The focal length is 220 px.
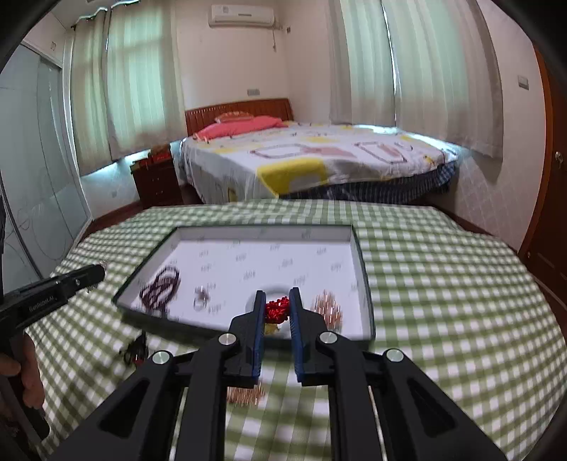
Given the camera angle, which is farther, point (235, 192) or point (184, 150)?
point (184, 150)

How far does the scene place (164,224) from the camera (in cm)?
49.0

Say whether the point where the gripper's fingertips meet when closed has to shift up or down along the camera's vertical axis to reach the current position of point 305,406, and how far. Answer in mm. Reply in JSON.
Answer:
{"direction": "down", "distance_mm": 109}

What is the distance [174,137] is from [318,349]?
2.542 meters

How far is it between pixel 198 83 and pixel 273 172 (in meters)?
2.351

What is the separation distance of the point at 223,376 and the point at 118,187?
8.929 ft

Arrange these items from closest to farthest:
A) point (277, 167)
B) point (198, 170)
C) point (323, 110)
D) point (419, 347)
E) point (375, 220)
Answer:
point (419, 347) → point (375, 220) → point (277, 167) → point (198, 170) → point (323, 110)

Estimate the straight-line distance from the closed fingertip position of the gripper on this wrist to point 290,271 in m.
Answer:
0.182

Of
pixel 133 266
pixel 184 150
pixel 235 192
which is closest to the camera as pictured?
pixel 133 266

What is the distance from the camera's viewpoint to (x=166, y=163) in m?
1.860

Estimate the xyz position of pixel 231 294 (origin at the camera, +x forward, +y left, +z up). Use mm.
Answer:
(282, 59, -68)

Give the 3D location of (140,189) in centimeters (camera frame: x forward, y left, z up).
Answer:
(183.7, 137.1, 54.6)

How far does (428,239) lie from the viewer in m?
0.335

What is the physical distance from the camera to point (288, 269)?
31.2 centimetres

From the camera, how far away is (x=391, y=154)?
0.864 metres

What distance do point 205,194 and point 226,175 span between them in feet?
1.900

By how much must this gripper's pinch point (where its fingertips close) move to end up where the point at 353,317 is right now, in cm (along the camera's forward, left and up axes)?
(10.0, -8.8, -4.8)

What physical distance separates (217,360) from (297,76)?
302.4 cm

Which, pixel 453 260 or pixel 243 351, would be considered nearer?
pixel 243 351

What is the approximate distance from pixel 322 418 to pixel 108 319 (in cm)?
31.9

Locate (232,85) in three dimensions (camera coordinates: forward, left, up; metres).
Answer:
(2.123, 0.536, 1.953)

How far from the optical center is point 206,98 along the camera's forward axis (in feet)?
6.753

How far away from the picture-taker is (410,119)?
47.03 inches

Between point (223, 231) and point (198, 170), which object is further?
point (198, 170)

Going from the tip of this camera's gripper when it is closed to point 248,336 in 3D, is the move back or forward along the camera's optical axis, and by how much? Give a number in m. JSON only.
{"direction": "back", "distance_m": 0.051}

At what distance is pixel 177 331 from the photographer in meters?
0.228

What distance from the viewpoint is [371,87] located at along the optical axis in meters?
1.317
